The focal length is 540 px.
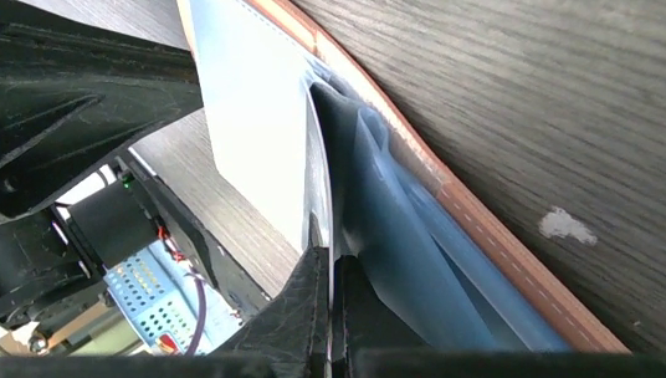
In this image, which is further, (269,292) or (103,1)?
(269,292)

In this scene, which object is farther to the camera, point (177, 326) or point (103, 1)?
point (177, 326)

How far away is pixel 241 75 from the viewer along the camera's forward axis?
0.490ft

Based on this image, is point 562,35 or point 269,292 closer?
point 562,35

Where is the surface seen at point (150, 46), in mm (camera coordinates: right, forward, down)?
(-59, 176, -46)

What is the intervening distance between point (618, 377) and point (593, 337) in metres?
0.06

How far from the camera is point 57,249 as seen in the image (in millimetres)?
412

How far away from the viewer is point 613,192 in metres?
0.08

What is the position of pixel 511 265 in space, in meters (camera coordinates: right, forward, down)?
(0.032, 0.096, 0.014)

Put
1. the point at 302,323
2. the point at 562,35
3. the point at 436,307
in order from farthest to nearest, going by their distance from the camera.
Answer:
the point at 436,307 > the point at 302,323 > the point at 562,35

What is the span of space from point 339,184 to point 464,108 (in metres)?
0.04

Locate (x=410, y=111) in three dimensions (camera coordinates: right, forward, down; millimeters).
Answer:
(15, 107, -15)

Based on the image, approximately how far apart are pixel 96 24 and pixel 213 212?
123 millimetres

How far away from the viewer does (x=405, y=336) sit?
0.09m

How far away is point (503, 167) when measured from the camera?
0.306ft

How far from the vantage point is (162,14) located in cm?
20.0

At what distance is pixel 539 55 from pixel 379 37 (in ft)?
0.12

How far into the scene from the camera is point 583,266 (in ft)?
0.30

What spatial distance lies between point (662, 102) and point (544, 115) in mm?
18

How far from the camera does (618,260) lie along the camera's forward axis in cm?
8.3

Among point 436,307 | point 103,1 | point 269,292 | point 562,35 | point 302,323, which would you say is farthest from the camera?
point 269,292

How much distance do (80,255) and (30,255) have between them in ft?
0.12

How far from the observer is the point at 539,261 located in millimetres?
98
